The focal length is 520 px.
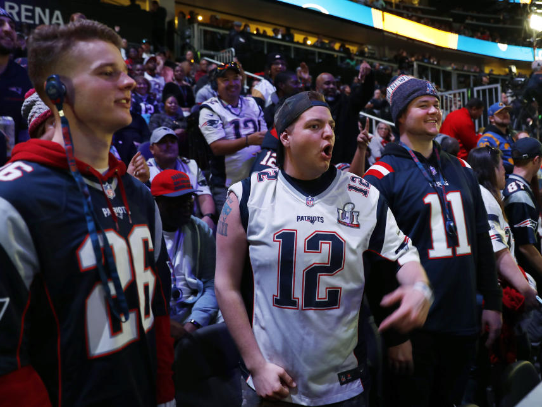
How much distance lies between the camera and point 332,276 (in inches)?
75.0

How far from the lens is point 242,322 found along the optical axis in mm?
1926

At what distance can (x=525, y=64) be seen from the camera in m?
28.3

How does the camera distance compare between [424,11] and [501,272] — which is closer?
[501,272]

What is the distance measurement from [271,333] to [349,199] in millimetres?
590

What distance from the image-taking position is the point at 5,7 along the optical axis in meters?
10.7

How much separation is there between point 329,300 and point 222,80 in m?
3.12

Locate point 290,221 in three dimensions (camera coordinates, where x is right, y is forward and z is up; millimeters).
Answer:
(73, 1940, -66)

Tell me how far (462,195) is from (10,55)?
3.16 meters

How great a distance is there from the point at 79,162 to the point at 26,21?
443 inches

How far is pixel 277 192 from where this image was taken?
204 cm

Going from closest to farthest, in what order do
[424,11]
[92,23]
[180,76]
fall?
[92,23] < [180,76] < [424,11]

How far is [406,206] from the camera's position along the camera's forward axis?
2473 millimetres

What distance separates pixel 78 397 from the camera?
1360 mm

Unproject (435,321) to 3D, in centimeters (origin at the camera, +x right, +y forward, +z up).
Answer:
(75, 236, -54)

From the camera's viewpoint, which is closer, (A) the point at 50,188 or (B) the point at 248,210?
(A) the point at 50,188

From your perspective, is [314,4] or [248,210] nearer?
[248,210]

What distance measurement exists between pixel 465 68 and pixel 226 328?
86.1ft

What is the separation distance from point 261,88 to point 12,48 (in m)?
3.52

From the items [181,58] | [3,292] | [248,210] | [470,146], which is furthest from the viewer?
[181,58]

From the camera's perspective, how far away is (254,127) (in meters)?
4.67

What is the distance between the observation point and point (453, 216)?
247cm

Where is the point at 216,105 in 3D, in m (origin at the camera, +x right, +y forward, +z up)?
(-0.48, 4.61, 0.87)
